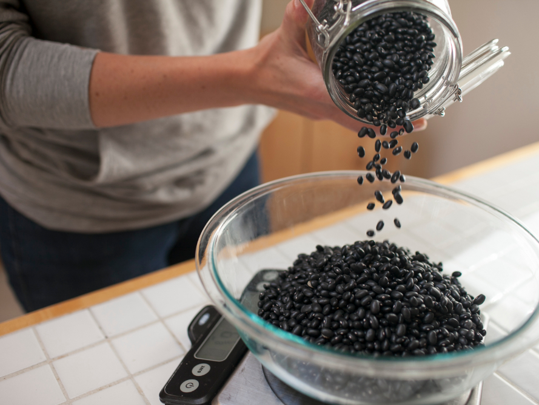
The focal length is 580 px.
**Question:** distance the surface at (36, 278) and the pile of black beans near (374, 302)
**Answer:** Best guess: 45.7 centimetres.

**Question:** distance the bowl rim near (362, 362) and the scale display screen near (219, 342)
**Answer:** Best guess: 16.4 centimetres.

**Question:** distance the blue jeans near (96, 254) and the jar lid near (476, 70)
**Answer:** Best guess: 48.2 centimetres.

**Question:** distance the surface at (432, 314) and the surface at (468, 329)
**Answer:** Best guess: 3.1 centimetres.

**Question:** Can you tell if the bowl rim is more than 60 centimetres away from the camera?
**Answer:** No

